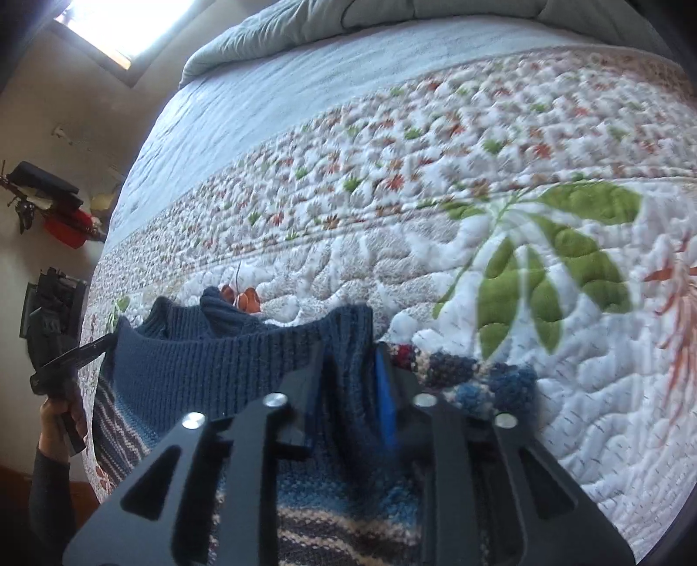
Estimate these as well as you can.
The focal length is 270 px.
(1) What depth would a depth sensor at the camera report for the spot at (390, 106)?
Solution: Maybe 19.3 centimeters.
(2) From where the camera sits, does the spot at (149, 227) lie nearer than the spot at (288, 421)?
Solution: No
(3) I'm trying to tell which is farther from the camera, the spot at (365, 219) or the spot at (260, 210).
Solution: The spot at (260, 210), it's more distant.
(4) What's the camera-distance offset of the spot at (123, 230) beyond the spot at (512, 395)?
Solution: Close to 42.9 centimeters.
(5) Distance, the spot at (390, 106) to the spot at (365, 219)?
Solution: The distance is about 11.8 centimeters.
